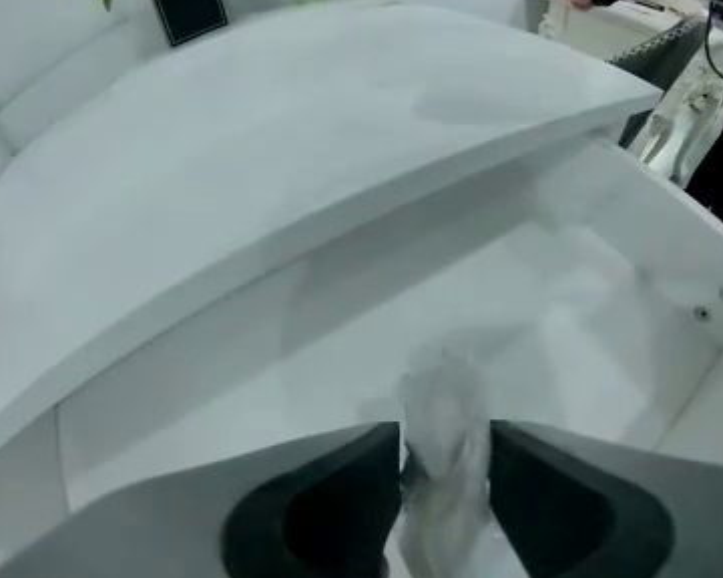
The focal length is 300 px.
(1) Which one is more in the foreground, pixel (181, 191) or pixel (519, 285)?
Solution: Pixel (181, 191)
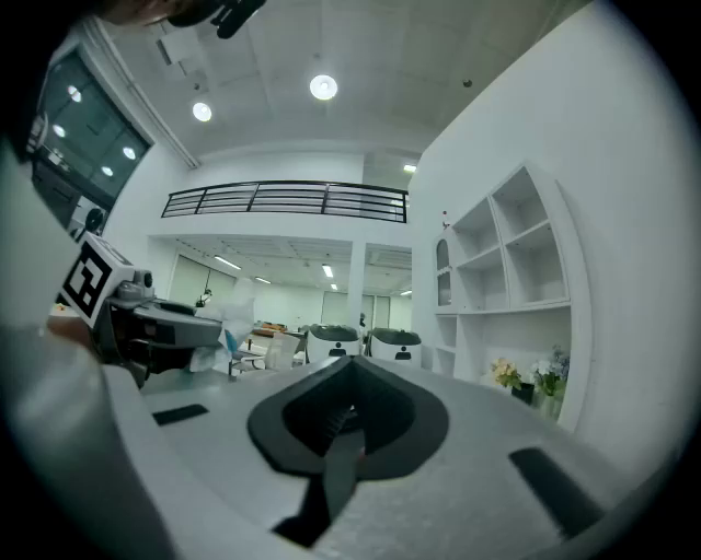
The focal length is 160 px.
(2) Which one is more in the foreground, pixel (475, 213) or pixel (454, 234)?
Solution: Pixel (475, 213)
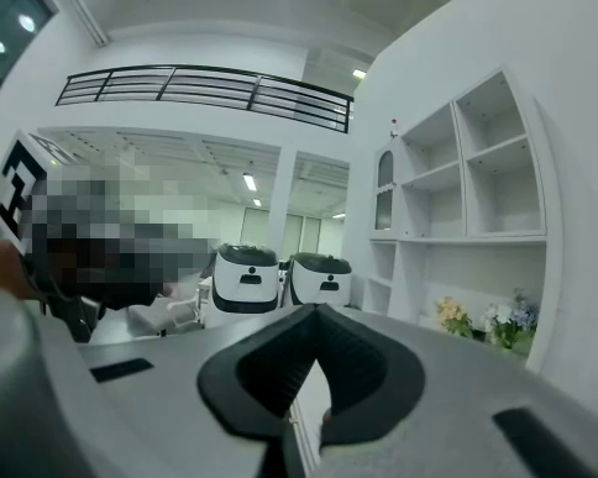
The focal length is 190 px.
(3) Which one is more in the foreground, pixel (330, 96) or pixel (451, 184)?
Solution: Pixel (451, 184)
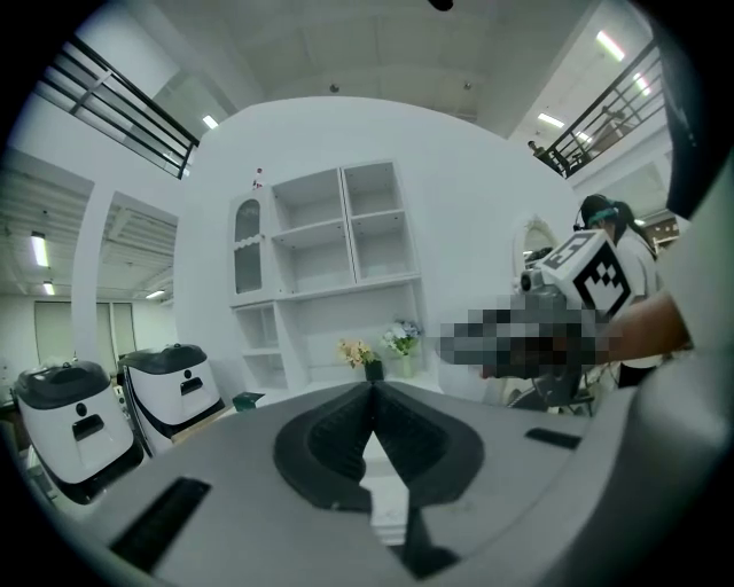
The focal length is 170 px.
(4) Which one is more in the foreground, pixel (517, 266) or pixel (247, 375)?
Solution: Pixel (247, 375)
